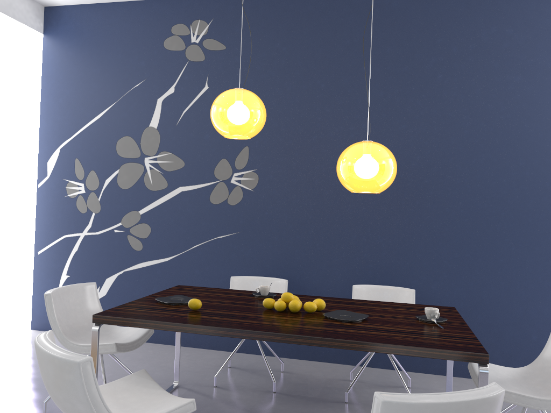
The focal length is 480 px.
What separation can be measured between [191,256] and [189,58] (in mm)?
1975

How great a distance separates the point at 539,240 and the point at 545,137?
0.87 meters

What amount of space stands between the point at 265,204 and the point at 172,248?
106 cm

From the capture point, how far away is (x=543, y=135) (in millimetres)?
4039

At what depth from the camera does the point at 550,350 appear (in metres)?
2.86

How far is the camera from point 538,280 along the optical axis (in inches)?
159

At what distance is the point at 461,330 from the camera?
2614 mm

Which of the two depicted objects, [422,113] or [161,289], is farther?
[161,289]

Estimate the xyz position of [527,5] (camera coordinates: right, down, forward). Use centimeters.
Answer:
(215, -172, 408)

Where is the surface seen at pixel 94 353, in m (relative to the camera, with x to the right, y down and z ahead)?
(-1.00, 0.81, 2.63)

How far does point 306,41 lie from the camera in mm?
4510

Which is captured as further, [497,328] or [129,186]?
[129,186]

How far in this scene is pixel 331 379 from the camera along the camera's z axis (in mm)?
3993

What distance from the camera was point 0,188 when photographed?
505 centimetres

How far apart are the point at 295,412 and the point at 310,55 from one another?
122 inches

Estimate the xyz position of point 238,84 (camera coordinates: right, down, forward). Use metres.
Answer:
(-0.37, -1.20, 4.66)

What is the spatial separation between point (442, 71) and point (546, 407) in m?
2.86

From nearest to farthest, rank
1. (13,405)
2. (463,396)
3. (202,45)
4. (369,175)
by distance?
1. (463,396)
2. (369,175)
3. (13,405)
4. (202,45)

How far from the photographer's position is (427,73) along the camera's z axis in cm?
426

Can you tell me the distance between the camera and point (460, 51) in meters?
4.20

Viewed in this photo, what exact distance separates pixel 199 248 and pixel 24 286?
2292 mm

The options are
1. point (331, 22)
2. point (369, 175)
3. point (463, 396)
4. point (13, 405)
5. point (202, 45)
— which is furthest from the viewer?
point (202, 45)

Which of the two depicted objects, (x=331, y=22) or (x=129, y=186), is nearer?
(x=331, y=22)
